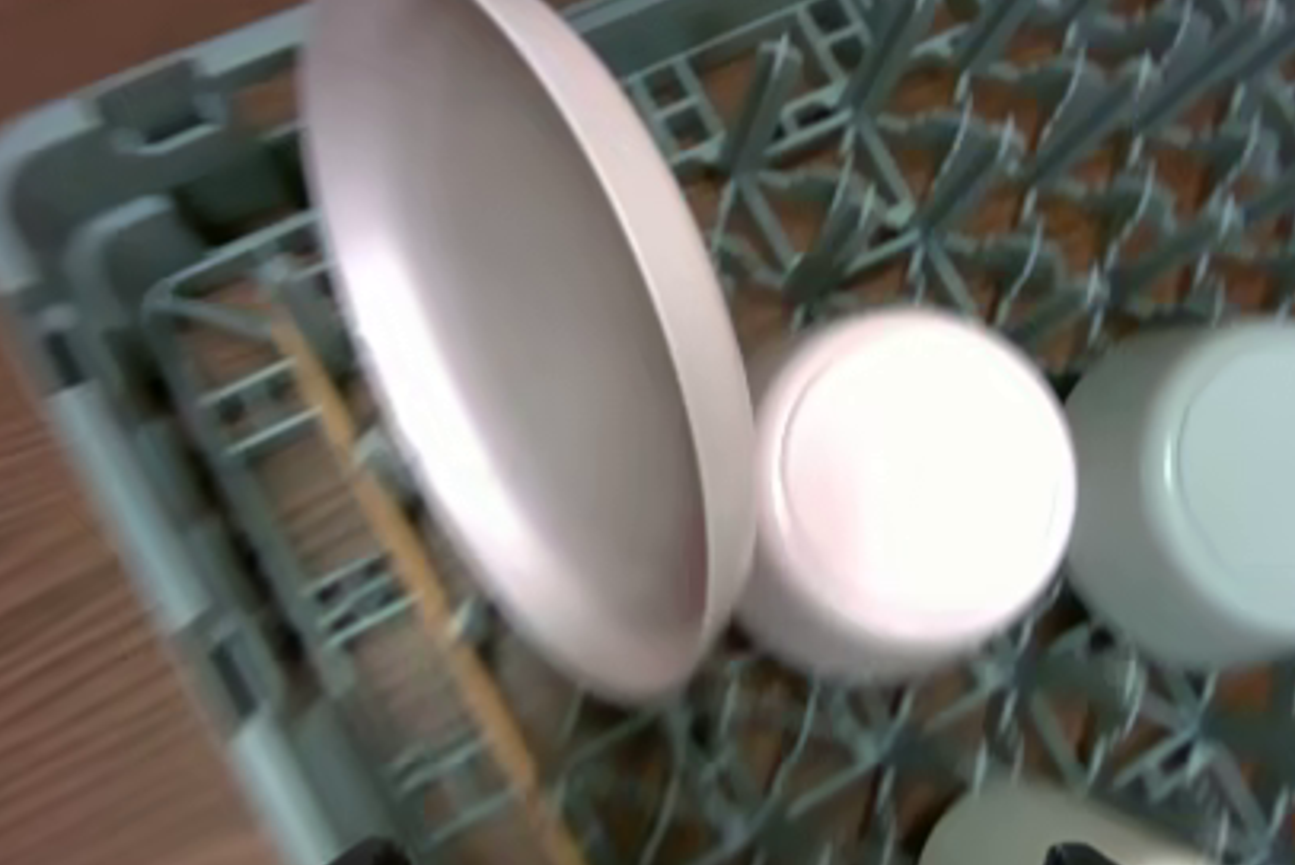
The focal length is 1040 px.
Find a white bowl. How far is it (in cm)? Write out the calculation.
Pixel: (1251, 493)
Edge pixels: (1250, 317), (1250, 665)
Apparent size = 665 - 317 = 348 px
Real size: about 10.8 cm
Depth = focal length * real size / apparent size = 1040 * 10.8 / 348 = 32.3 cm
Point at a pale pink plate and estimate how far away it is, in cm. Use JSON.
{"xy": [521, 327], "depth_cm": 27.5}
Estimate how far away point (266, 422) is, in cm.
34.9
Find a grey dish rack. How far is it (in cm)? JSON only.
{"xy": [65, 209], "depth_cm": 28.7}
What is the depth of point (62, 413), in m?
0.26
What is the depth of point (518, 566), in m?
0.30
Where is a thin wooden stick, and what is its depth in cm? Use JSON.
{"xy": [480, 691], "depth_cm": 35.0}
